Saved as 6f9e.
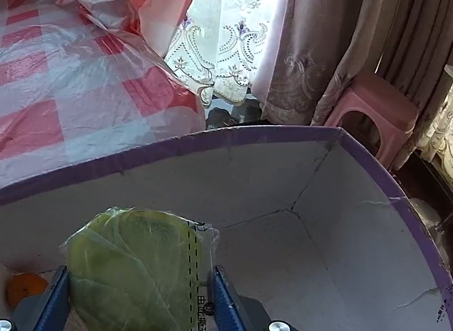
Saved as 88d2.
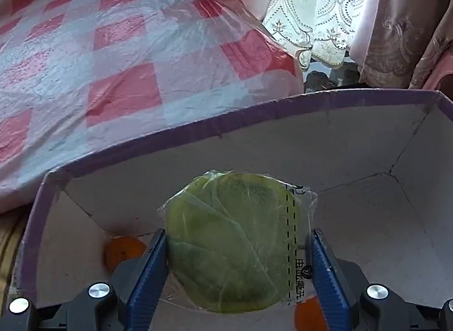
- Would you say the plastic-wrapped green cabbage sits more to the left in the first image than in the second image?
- Yes
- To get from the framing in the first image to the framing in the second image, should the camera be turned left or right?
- Left
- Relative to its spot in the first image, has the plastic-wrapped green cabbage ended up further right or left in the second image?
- Right
